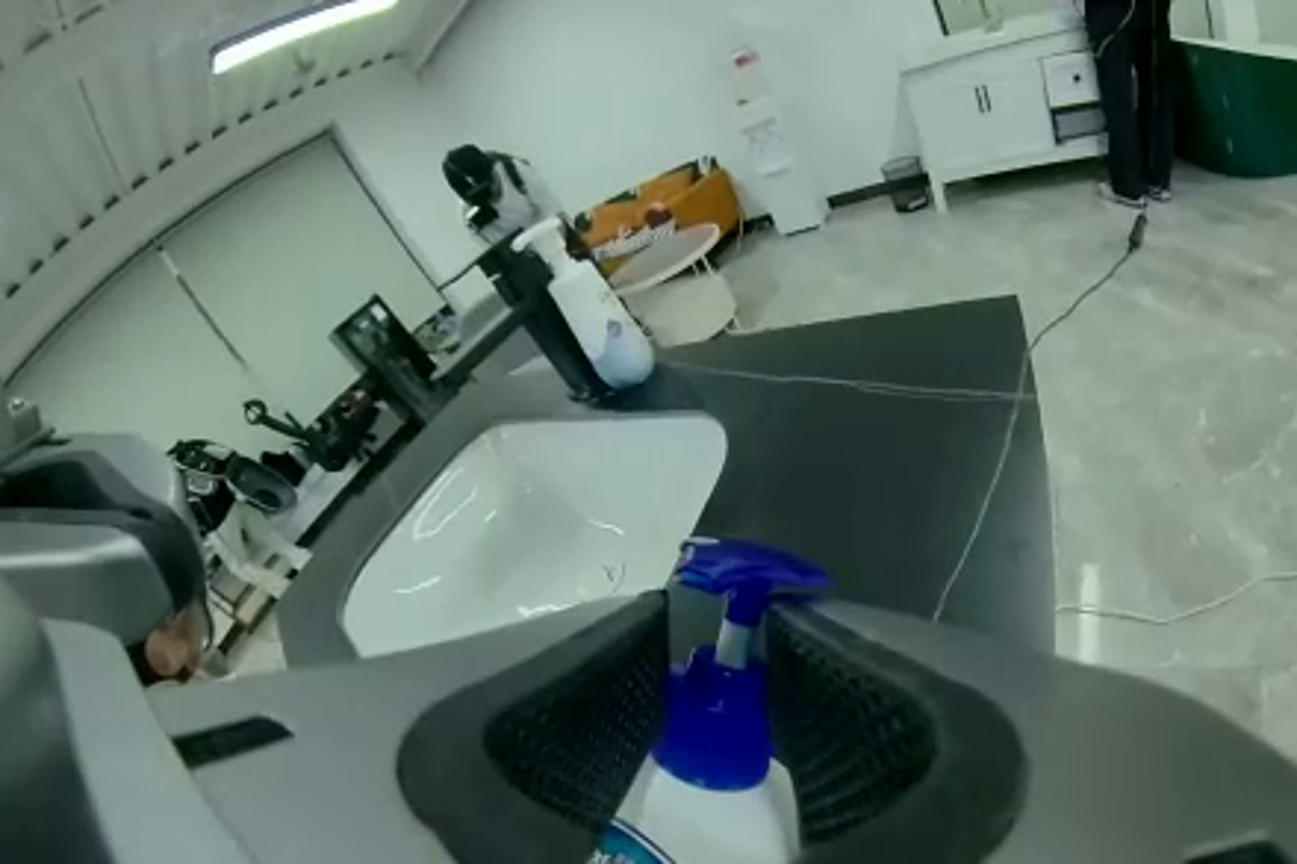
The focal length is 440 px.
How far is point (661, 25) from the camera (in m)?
2.401
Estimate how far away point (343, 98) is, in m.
2.718
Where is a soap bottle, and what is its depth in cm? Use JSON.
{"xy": [593, 308], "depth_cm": 38.7}
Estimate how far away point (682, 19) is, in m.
2.340
